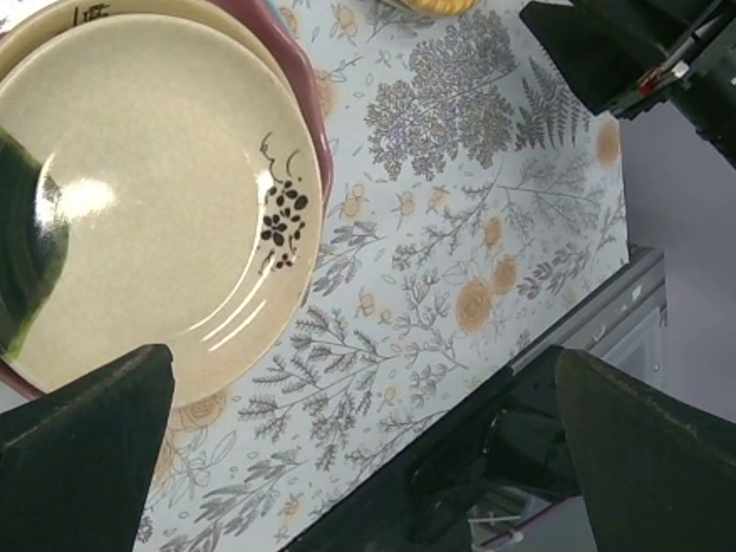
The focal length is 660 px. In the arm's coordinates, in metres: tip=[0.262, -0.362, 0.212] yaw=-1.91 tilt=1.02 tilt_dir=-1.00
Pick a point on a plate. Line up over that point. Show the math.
Plate: pixel (138, 188)
Spot straight below the gripper: (100, 291)
Gap right in the picture ≈ 0.016 m
Gap up in the picture ≈ 0.039 m
Picture right, in the arm's axes = (cos(yaw), sin(yaw)) = (cos(-1.91), sin(-1.91)) = (-0.333, -0.943)
Picture up, in the arm's axes = (-sin(yaw), cos(yaw)) = (0.943, -0.333)
Move = gap right · picture right + gap up · picture up = 0.016 · (-0.333, -0.943) + 0.039 · (0.943, -0.333) = (0.031, -0.028) m
Goal = tip + move = (0.262, -0.362) + (0.031, -0.028) = (0.293, -0.390) m
Distance to move = √(0.031² + (-0.028)²) = 0.042 m
Already lined up (within 0.02 m)? 0.042 ≥ 0.02, so no
